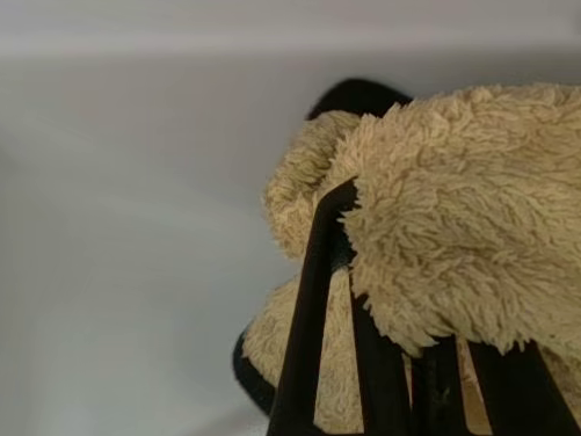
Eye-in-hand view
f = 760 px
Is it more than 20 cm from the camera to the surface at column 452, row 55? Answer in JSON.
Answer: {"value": false}
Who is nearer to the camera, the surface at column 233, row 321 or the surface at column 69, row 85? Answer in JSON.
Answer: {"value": "surface at column 69, row 85"}
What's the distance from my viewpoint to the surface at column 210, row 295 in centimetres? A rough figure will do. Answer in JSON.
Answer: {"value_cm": 24}
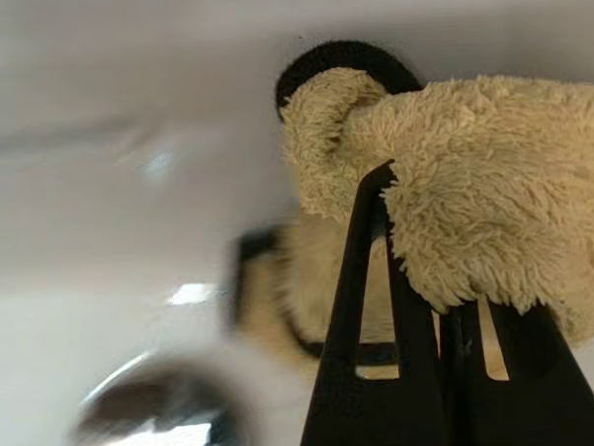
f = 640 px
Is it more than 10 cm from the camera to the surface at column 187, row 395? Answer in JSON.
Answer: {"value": true}
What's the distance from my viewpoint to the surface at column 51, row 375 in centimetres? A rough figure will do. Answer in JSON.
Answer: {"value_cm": 26}
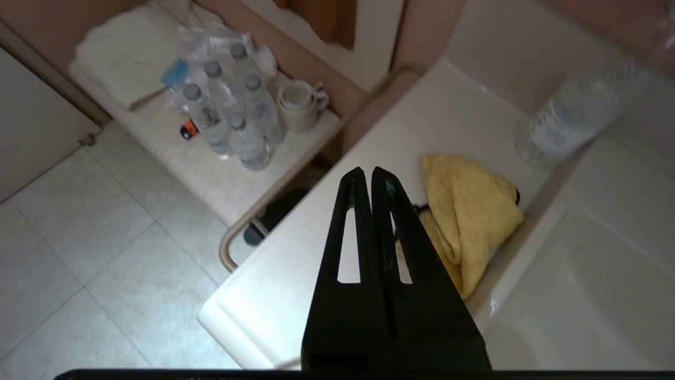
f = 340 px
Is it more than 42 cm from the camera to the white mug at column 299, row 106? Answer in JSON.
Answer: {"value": true}
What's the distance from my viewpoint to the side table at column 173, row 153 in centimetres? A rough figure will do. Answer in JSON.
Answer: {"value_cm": 92}
